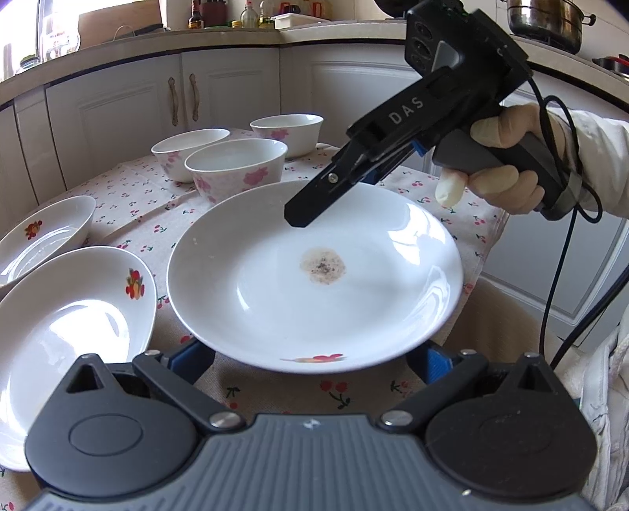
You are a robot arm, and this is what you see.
Which is the more faraway one, the spot at column 460, row 440 or the spot at column 266, row 374?

the spot at column 266, row 374

From the camera, how far is the spot at column 454, row 102, in centimetres? Roughly is fine.

approximately 12 centimetres

Depth estimate for the spot at column 500, row 155, please. I need it in centimetres. Roughly is fine.

approximately 16 centimetres

What is the true 3D distance from the spot at column 249, row 179 to the spot at column 266, row 374, in centimetres? Roughly is fine.

approximately 18 centimetres

Is the spot at column 550, row 252 further away from the camera than the spot at column 181, row 123? (yes/no)

no

